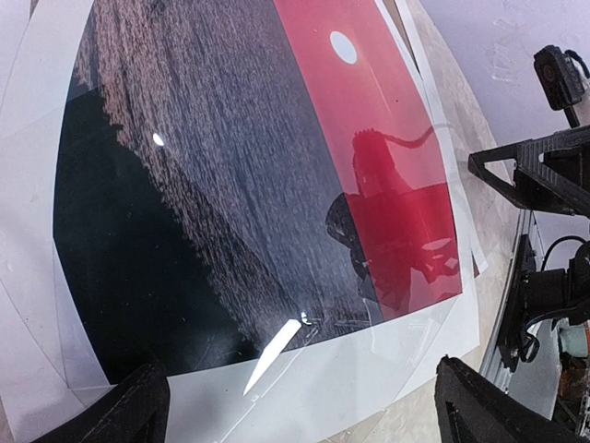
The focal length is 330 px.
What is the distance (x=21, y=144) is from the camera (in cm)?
8.1

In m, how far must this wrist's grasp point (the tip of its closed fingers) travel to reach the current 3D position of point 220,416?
0.042

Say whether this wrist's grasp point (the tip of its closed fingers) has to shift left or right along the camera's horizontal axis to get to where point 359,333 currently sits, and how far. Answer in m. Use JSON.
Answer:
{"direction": "right", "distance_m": 0.031}

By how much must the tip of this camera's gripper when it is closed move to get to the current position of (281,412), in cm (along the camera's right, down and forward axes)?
(-0.7, 3.1, 3.0)

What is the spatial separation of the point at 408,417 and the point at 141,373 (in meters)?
0.176

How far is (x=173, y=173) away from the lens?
0.380 feet

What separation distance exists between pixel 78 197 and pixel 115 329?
46 millimetres

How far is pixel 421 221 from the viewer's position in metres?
0.213

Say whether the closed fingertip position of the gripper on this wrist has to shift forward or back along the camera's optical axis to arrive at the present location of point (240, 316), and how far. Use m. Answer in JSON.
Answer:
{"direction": "forward", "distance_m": 0.028}

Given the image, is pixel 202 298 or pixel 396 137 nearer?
pixel 202 298

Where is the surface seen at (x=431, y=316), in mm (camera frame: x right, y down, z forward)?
(92, 64, 202)

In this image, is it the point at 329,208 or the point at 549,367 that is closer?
the point at 329,208

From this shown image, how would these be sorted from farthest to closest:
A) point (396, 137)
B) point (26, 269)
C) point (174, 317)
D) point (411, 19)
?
1. point (411, 19)
2. point (396, 137)
3. point (174, 317)
4. point (26, 269)

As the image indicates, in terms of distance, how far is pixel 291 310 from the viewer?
0.450 feet

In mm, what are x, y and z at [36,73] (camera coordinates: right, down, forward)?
(-96, -55, 85)

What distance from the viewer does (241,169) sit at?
0.135m

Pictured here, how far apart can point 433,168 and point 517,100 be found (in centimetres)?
31.2

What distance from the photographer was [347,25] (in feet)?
0.680

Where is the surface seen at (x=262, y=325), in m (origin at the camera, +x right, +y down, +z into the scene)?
(-0.014, 0.042, 0.127)

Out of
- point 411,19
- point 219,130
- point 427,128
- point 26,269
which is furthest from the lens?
point 411,19

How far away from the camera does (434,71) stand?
0.294 meters

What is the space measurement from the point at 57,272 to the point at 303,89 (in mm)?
144

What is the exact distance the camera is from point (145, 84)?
11.3 cm

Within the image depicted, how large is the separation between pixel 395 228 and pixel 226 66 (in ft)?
0.434

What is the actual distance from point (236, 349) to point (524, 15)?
0.519m

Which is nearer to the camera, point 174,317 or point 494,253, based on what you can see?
point 174,317

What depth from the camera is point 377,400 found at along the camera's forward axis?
0.523ft
